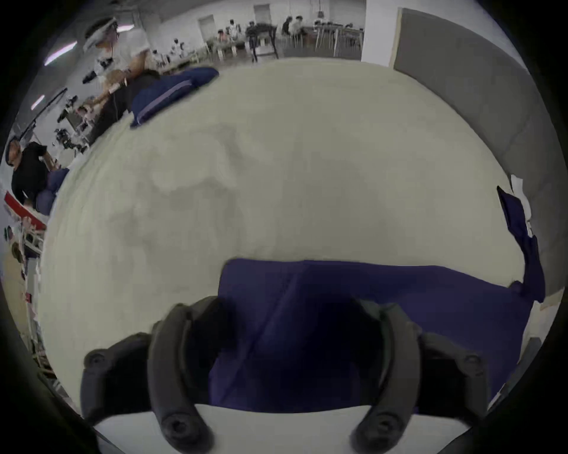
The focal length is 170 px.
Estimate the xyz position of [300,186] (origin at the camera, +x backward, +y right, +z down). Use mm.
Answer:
(-156, 15, -39)

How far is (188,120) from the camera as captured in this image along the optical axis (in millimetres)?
236

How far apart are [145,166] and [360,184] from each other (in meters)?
0.305

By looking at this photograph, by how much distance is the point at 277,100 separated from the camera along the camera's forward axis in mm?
230

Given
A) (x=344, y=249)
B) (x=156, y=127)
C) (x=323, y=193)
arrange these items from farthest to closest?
(x=156, y=127) > (x=323, y=193) > (x=344, y=249)

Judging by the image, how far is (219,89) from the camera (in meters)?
0.287

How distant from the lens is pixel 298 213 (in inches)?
5.71

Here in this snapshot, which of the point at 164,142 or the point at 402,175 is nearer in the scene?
the point at 402,175

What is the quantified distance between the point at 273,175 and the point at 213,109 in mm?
214

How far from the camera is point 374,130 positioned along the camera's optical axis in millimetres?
187

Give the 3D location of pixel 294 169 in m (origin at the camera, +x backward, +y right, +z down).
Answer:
(-0.165, 0.011, -0.060)

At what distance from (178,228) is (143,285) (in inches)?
2.92

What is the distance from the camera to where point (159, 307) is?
0.118 metres

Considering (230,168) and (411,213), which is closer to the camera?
(411,213)

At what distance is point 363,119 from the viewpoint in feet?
0.649

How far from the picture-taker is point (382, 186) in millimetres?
151

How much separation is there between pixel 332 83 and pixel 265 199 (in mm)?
315

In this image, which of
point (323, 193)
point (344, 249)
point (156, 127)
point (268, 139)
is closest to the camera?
point (344, 249)

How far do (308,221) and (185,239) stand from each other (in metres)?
0.116

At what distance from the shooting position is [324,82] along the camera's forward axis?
261 millimetres

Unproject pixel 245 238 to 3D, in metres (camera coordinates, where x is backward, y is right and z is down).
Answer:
(-0.139, -0.032, 0.010)

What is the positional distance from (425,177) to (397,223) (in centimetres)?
9.2
